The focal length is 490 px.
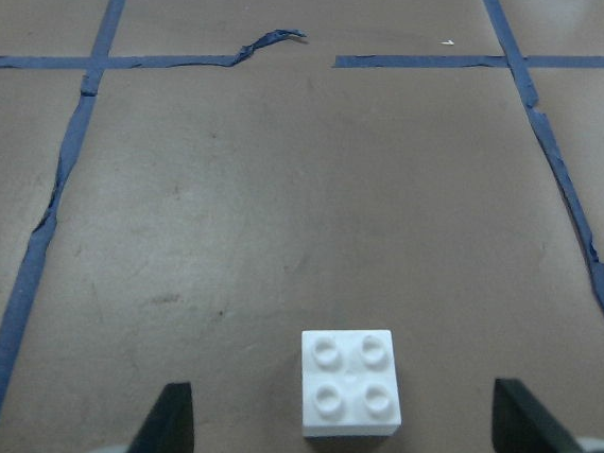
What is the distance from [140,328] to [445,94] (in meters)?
0.194

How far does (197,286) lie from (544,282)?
0.145 m

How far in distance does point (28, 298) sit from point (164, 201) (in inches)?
2.69

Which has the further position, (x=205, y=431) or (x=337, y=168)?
(x=337, y=168)

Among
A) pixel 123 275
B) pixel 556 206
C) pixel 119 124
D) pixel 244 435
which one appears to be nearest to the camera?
pixel 244 435

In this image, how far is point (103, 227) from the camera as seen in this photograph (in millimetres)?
220

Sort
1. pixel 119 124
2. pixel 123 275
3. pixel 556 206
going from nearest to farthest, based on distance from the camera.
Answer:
pixel 123 275, pixel 556 206, pixel 119 124

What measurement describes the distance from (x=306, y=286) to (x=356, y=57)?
0.484 feet

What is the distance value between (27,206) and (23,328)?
0.060m

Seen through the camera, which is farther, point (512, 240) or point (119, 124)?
point (119, 124)

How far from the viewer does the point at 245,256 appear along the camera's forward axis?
0.699 feet

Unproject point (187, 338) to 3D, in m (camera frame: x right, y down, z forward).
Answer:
(-0.045, 0.044, 0.193)

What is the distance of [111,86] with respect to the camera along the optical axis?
0.268 m

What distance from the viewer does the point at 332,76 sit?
274mm

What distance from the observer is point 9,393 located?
18.1cm

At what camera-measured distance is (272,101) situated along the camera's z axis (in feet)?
0.864

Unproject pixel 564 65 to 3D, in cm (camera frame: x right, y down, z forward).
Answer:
(15.1, -9.3, 28.2)

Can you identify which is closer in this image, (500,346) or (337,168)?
(500,346)

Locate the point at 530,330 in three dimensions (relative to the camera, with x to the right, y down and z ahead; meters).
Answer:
(0.091, 0.041, 0.197)

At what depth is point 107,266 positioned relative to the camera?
21.0 centimetres

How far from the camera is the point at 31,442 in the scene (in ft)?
0.565

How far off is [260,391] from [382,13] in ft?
0.785

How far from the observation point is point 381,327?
7.74 inches
